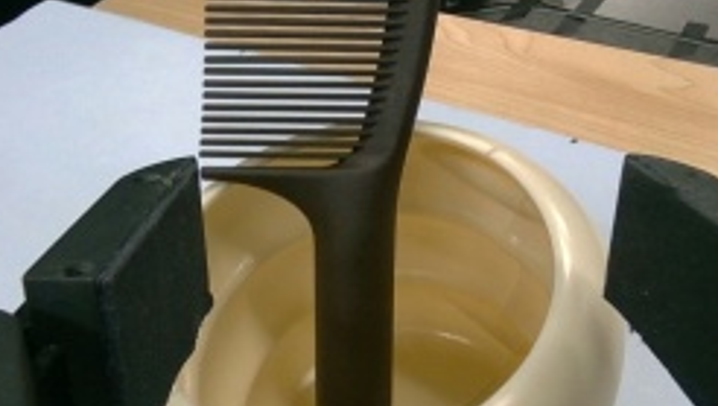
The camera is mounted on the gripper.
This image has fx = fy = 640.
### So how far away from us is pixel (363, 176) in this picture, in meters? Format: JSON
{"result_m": 0.139}

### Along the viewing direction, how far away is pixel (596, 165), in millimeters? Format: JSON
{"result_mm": 267}

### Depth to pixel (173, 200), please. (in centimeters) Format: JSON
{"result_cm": 9.1}

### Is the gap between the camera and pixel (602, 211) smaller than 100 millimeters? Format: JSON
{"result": false}

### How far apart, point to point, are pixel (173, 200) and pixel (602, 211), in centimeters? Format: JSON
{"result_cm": 20.1}

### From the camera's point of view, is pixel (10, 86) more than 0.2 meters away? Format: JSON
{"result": true}

